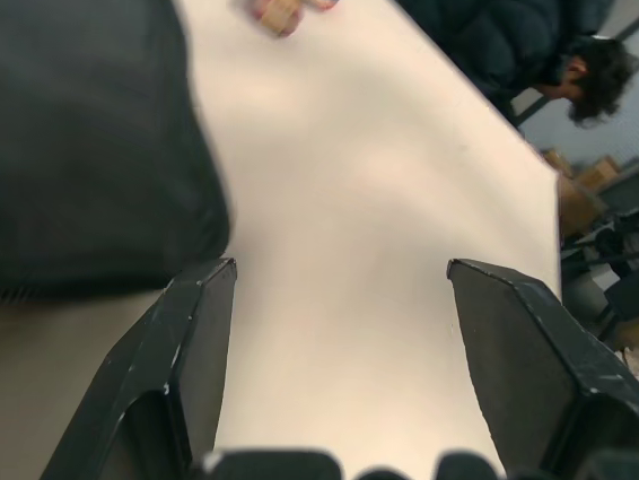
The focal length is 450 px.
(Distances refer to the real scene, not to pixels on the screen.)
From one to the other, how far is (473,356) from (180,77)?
183 millimetres

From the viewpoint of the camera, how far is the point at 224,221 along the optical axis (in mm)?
171

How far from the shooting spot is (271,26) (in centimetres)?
30.8

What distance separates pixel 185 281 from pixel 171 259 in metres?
0.07

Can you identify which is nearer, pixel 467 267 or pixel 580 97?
pixel 467 267

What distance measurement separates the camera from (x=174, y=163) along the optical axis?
0.17 m

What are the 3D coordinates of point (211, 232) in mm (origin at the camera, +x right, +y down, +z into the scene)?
(-40, -3, 164)

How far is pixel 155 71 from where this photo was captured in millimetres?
200

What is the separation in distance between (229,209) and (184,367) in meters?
0.13

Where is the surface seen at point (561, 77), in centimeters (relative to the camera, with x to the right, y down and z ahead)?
(62.3, -42.0, 114.8)

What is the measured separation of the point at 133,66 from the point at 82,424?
17.7cm

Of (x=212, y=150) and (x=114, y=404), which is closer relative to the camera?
(x=114, y=404)

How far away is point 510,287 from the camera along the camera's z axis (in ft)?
0.26

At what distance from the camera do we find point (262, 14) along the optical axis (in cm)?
30.5

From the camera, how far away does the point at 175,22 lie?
23.4cm

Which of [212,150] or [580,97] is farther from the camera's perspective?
[580,97]

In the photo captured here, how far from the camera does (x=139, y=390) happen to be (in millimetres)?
60
